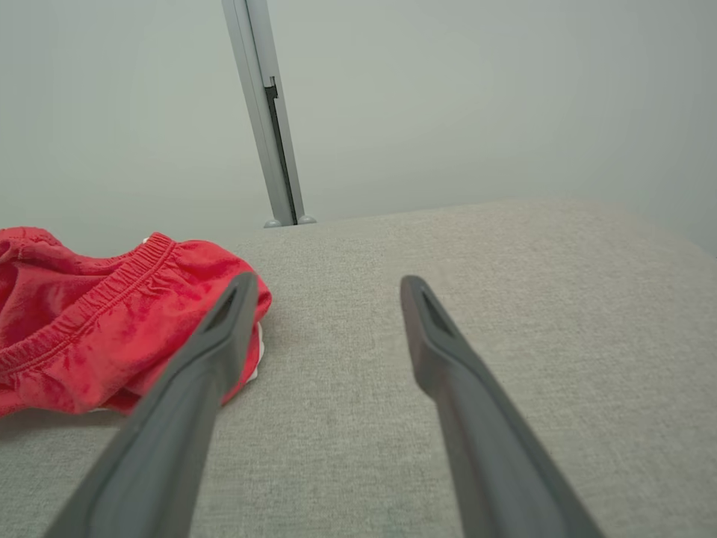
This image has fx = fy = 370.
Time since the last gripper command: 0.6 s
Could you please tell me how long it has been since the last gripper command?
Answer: It has been 0.6 s since the last gripper command.
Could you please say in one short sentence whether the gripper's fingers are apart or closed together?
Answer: The gripper's fingers are apart.
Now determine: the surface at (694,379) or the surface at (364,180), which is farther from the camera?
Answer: surface at (364,180)
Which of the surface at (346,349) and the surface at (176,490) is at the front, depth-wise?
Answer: surface at (176,490)
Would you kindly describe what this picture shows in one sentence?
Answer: A crumpled red piece of fabric with a gathered elastic band lies on a light grey surface, with two grey gripper fingers in the foreground and a pale backdrop with a metal post behind.
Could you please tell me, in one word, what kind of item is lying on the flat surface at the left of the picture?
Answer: Clothing
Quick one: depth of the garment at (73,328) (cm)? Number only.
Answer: 19
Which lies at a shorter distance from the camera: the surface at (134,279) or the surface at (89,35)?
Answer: surface at (134,279)
